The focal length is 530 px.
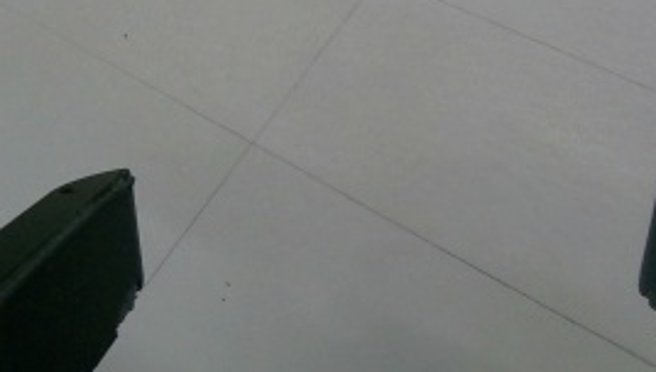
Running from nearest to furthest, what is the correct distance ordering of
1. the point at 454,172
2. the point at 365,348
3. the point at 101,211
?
the point at 101,211, the point at 365,348, the point at 454,172

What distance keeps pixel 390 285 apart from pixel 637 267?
80 mm

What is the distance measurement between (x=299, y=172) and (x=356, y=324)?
5.6 cm

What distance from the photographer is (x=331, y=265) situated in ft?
0.582

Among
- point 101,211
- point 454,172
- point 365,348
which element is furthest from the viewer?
point 454,172

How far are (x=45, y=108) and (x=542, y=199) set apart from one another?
0.623ft

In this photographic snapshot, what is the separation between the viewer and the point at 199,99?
20.6 cm

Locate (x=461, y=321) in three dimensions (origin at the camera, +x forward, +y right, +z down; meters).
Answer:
(0.168, 0.042, 0.042)

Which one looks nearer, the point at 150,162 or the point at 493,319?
the point at 493,319

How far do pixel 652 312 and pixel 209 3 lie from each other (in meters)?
0.200

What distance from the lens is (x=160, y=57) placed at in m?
0.215

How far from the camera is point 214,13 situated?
222mm

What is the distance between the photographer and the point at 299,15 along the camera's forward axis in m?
0.218

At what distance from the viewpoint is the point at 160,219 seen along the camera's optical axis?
0.618 ft

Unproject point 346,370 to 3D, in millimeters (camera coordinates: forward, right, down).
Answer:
(164, 6, 56)

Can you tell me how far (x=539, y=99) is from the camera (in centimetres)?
19.6

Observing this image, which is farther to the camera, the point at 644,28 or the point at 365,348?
the point at 644,28

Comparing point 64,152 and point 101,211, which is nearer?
point 101,211

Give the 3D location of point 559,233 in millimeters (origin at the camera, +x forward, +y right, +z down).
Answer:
(176, 77, 16)

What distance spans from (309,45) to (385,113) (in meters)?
0.044

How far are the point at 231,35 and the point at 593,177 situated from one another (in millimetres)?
148

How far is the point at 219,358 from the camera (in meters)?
0.168

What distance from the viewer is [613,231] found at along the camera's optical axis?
0.575ft
